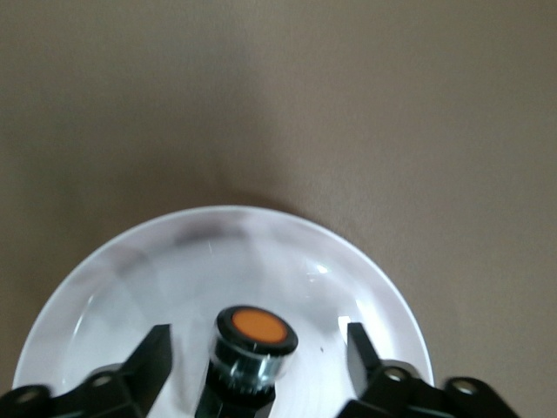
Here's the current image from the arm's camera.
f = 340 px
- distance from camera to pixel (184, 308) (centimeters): 15.4
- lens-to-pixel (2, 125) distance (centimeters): 15.4
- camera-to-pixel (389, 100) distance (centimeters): 16.6
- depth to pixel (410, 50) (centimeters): 16.6
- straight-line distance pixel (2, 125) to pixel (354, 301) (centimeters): 18.3
